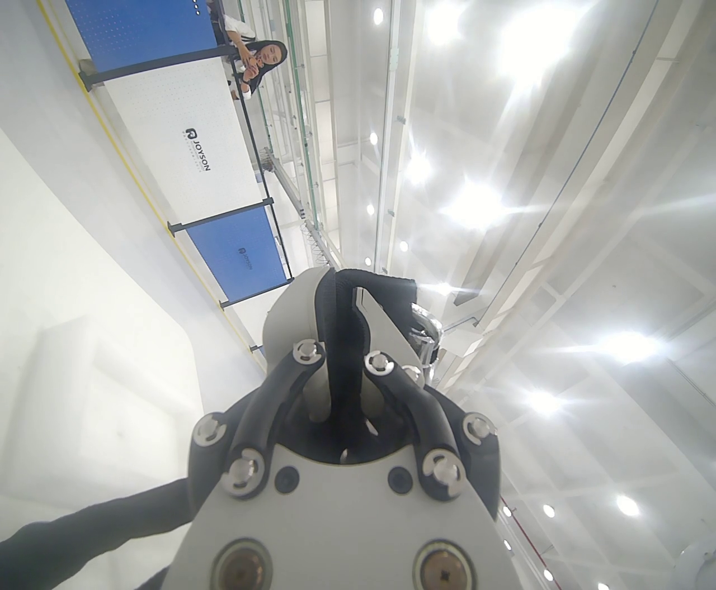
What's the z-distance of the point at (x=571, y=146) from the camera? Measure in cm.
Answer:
304.1 cm or so.
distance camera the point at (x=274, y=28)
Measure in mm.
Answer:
Looks like 6604 mm.
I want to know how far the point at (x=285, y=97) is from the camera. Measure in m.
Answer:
7.323 m, roughly.
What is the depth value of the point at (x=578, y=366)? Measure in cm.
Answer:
412.5 cm from the camera.
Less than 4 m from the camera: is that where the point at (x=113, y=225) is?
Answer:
Yes
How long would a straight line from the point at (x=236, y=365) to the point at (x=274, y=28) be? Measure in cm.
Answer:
approx 852.3 cm
